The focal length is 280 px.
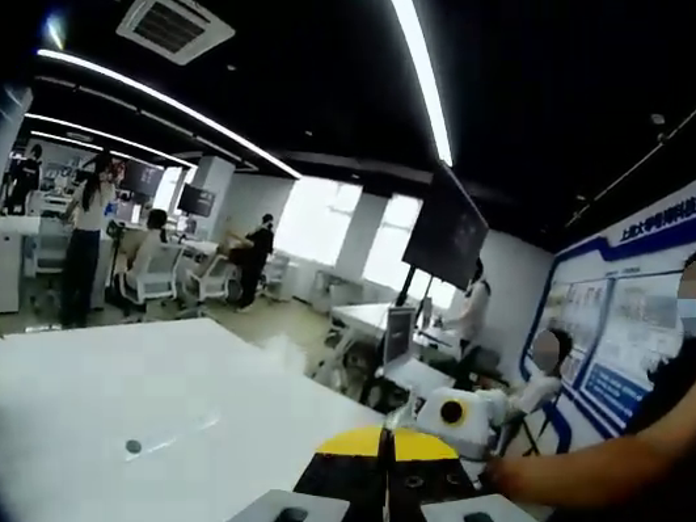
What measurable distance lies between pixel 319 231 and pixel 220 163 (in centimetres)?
271.7

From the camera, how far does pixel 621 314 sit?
1.255 meters

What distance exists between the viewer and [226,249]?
8.539 ft

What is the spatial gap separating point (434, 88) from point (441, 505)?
200.1 cm

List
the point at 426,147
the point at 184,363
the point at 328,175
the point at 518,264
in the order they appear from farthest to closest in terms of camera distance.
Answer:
the point at 328,175 → the point at 518,264 → the point at 426,147 → the point at 184,363

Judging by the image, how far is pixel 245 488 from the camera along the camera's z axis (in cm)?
37.7

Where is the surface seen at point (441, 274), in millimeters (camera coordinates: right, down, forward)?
(346, 48, 993)

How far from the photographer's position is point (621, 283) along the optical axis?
4.544 ft

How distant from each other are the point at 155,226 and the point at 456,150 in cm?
317.4

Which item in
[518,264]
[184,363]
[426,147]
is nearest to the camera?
[184,363]

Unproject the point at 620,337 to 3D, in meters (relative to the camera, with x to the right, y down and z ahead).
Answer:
(1.886, 0.473, 1.166)

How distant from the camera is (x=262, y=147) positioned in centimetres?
415.7

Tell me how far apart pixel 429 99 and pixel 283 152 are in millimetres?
3315

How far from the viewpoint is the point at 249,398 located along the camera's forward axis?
2.319 feet

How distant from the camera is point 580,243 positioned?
2.597 m

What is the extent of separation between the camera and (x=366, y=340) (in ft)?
8.319

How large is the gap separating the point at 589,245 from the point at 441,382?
2.790m

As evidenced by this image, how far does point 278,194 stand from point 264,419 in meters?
5.136

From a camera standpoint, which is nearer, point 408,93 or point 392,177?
point 408,93

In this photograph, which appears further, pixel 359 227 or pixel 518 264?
pixel 359 227

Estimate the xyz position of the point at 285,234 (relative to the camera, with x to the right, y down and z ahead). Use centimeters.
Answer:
(-121.3, -52.7, 523.3)

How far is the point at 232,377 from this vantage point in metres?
0.784

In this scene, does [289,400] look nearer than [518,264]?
Yes
